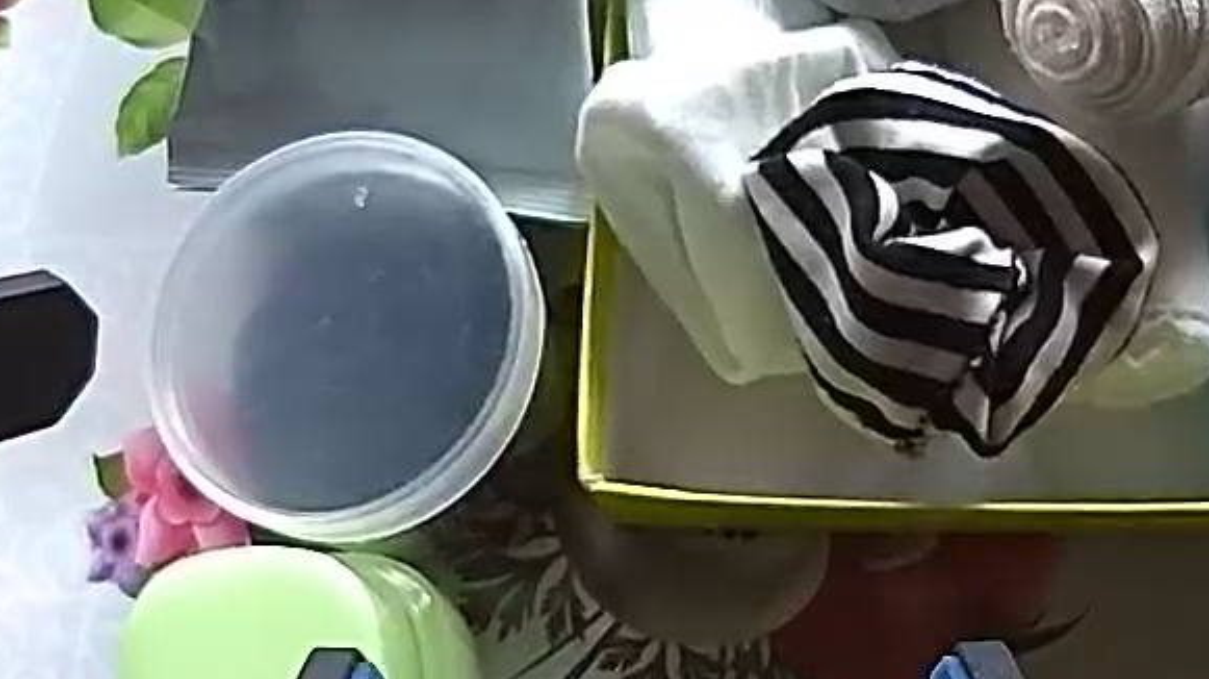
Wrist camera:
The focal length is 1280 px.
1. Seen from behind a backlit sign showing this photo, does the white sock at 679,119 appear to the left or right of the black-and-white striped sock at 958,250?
right
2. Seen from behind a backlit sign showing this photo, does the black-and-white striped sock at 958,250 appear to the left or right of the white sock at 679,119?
left
